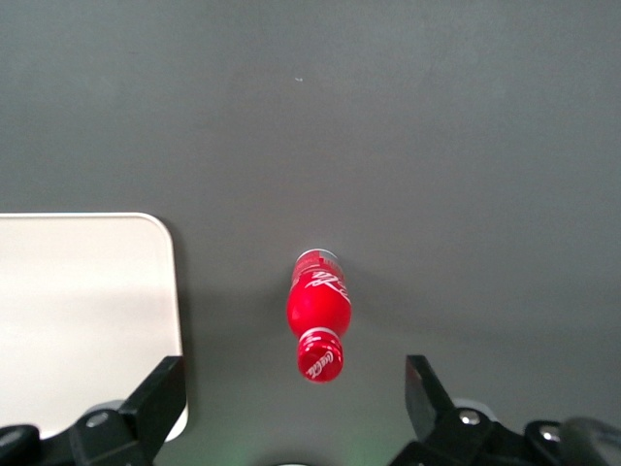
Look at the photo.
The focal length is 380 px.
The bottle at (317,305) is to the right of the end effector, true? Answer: Yes
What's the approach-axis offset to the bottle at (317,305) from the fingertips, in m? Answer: That'd be 0.111 m.
